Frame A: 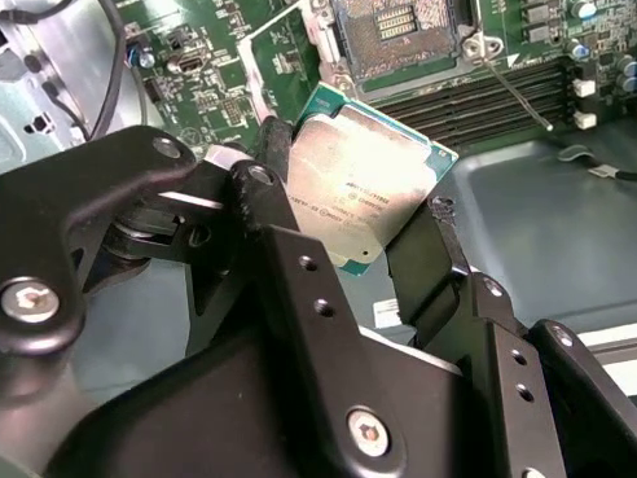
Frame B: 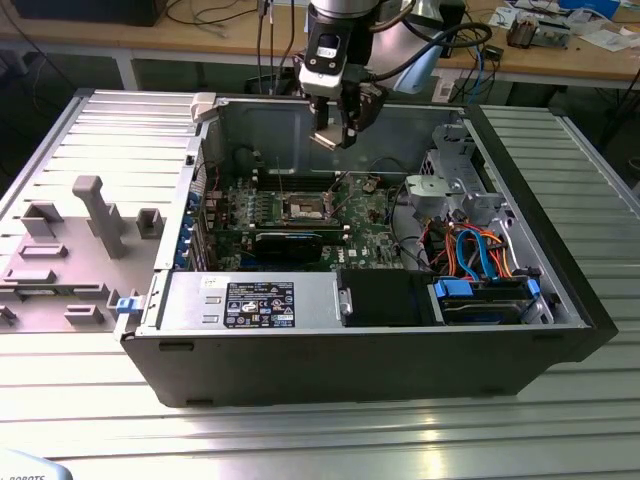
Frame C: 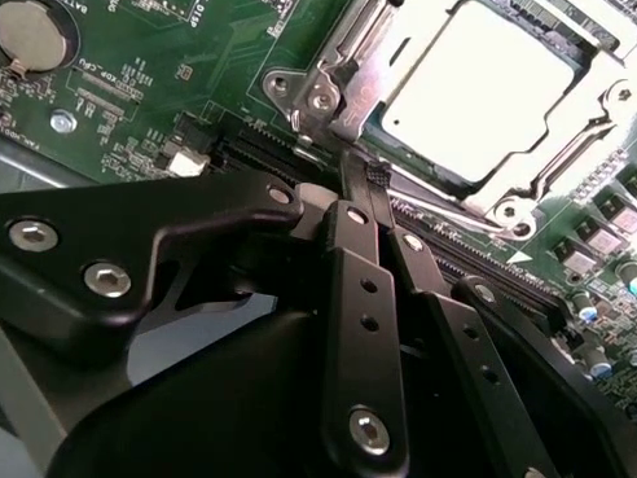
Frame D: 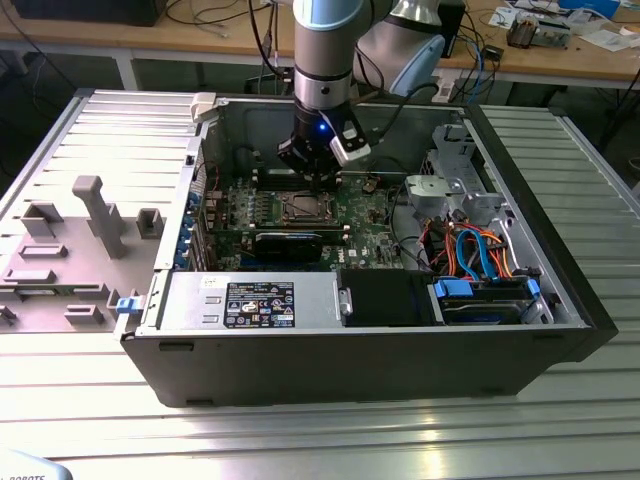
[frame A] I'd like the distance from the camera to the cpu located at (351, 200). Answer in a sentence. It's about 5.9 inches away.
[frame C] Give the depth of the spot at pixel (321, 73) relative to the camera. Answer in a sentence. The depth is 5.5 inches.
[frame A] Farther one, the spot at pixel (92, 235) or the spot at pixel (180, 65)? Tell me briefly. The spot at pixel (180, 65).
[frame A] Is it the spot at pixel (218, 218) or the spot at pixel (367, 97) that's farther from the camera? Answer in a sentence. The farther one is the spot at pixel (367, 97).
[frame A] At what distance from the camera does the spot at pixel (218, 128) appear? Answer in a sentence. It's 11.8 inches away.
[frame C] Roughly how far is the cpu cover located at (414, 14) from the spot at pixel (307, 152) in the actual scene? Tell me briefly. About 2.0 inches.
